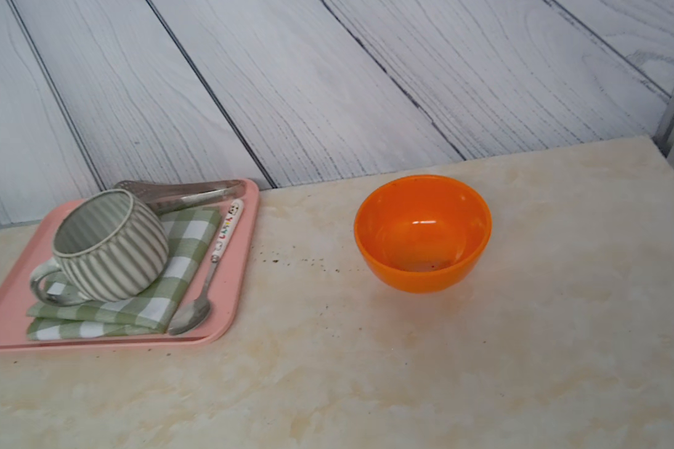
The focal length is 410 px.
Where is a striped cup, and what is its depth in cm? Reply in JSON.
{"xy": [109, 258], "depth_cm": 37.5}
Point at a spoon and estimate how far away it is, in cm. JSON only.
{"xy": [191, 315], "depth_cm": 39.1}
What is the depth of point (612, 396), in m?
0.289
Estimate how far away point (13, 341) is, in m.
0.429
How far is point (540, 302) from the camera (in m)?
0.342
